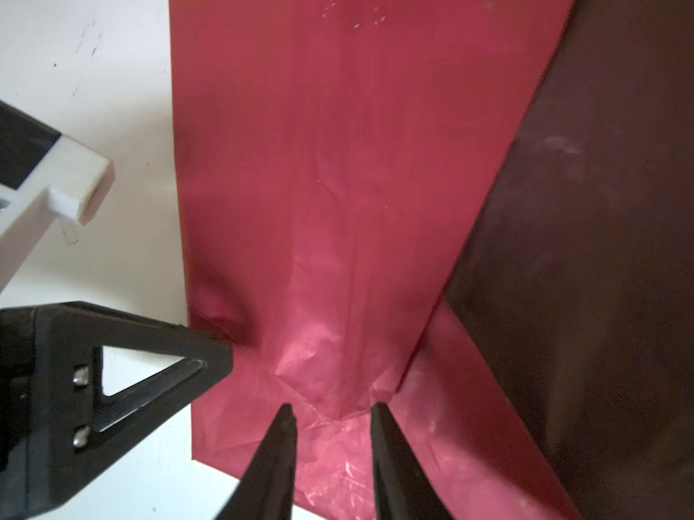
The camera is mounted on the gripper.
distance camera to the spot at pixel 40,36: 27.8 cm
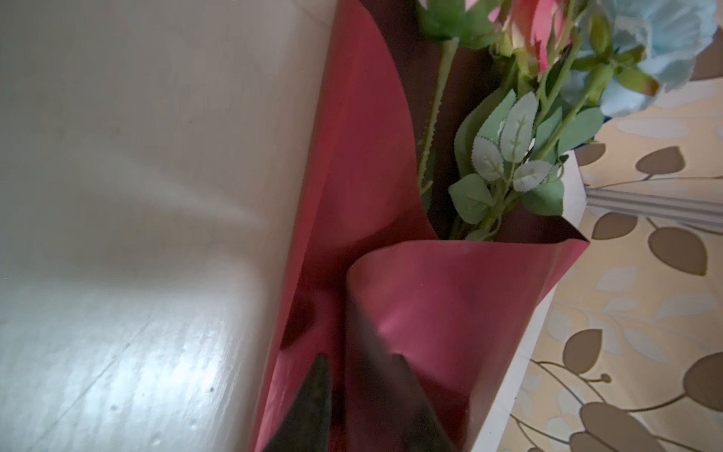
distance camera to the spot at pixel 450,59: 12.5 cm
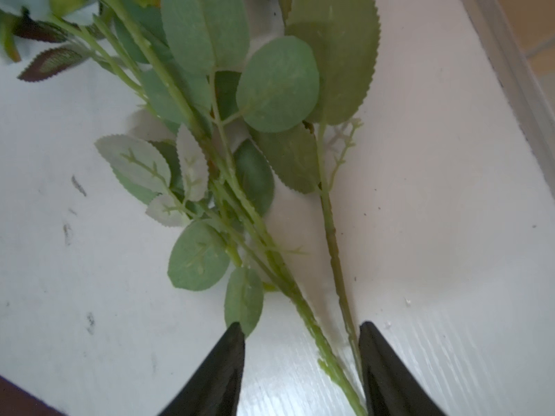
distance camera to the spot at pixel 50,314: 13.4 cm
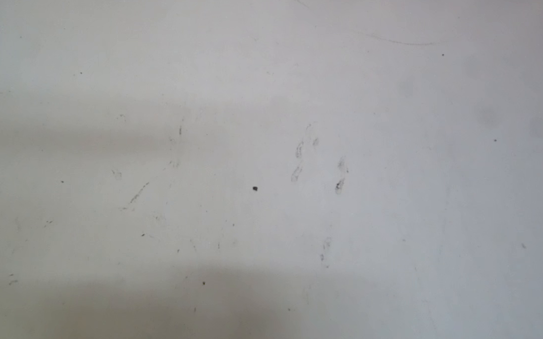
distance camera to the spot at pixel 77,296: 13.9 cm
